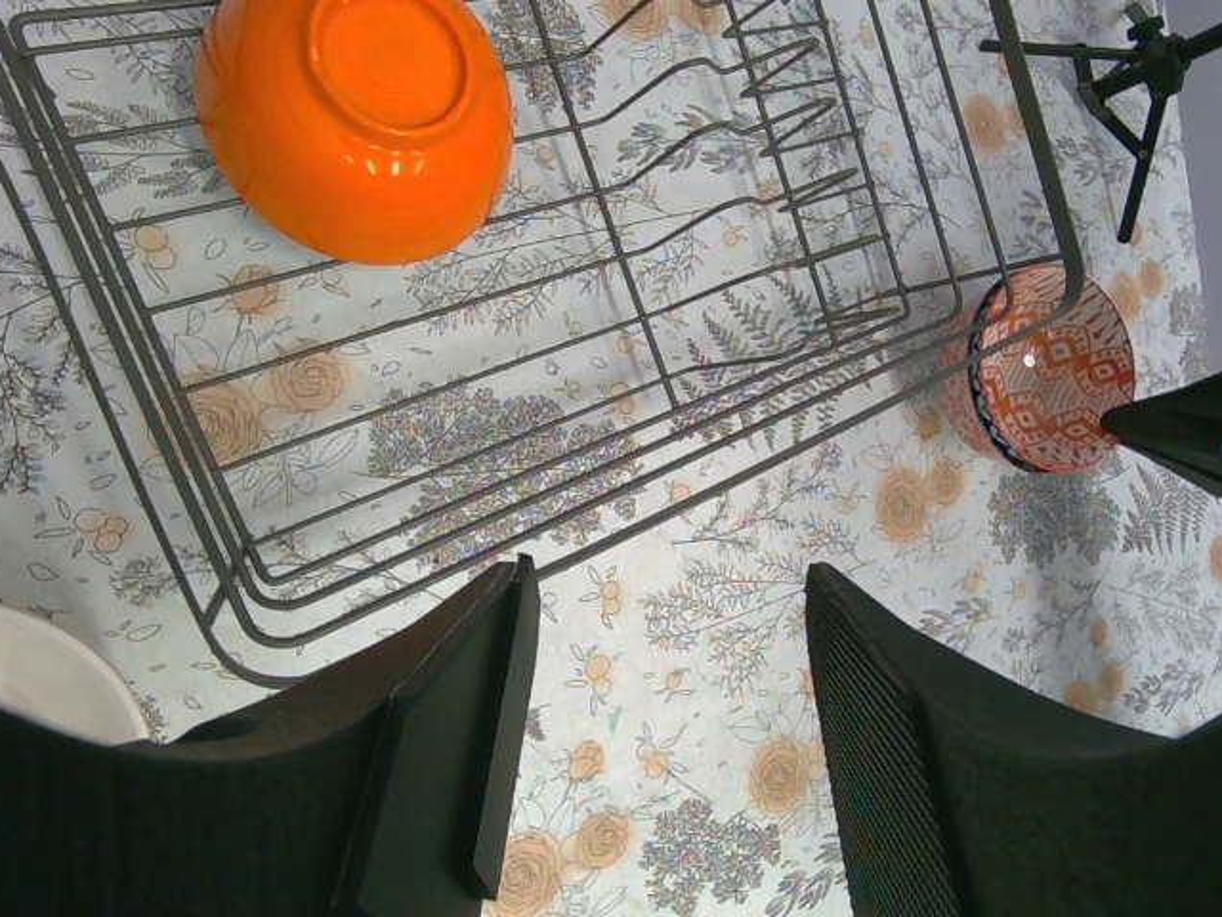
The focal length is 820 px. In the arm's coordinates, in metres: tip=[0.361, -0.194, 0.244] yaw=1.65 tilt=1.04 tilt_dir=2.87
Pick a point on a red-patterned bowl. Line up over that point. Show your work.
Red-patterned bowl: at (1058, 377)
Where the gripper would land: (412, 546)
Offset right in the image ≈ 0.372 m
Offset up in the image ≈ 0.101 m
Image right, in the arm's axes = (cos(yaw), sin(yaw)) = (cos(1.65), sin(1.65)) = (-0.079, 0.997)
Image up, in the arm's axes = (-sin(yaw), cos(yaw)) = (-0.997, -0.079)
Move = offset right × image right + offset up × image up = 0.372 × (-0.079, 0.997) + 0.101 × (-0.997, -0.079) = (-0.130, 0.363) m
New position = tip + move = (0.361, -0.194) + (-0.130, 0.363) = (0.231, 0.169) m
Distance to move = √((-0.130)² + 0.363²) = 0.386 m
Lined up already (within 0.02 m)? 0.386 ≥ 0.02, so no
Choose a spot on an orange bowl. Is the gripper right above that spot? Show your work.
Orange bowl: at (350, 86)
Where the gripper would land: (412, 546)
Offset right in the image ≈ -0.036 m
Offset up in the image ≈ 0.153 m
Image right, in the arm's axes = (cos(yaw), sin(yaw)) = (cos(1.65), sin(1.65)) = (-0.079, 0.997)
Image up, in the arm's axes = (-sin(yaw), cos(yaw)) = (-0.997, -0.079)
Move = offset right × image right + offset up × image up = -0.036 × (-0.079, 0.997) + 0.153 × (-0.997, -0.079) = (-0.150, -0.048) m
New position = tip + move = (0.361, -0.194) + (-0.150, -0.048) = (0.211, -0.242) m
Distance to move = √((-0.150)² + (-0.048)²) = 0.157 m
Lined up (within 0.02 m)? 0.157 ≥ 0.02, so no
